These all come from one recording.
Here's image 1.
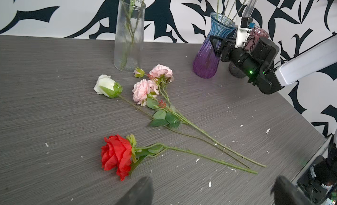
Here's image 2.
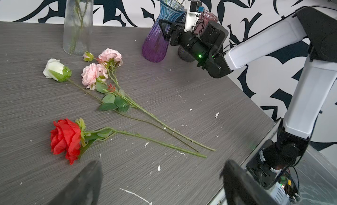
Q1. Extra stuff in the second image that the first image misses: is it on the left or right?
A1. right

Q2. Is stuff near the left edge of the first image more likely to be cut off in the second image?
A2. yes

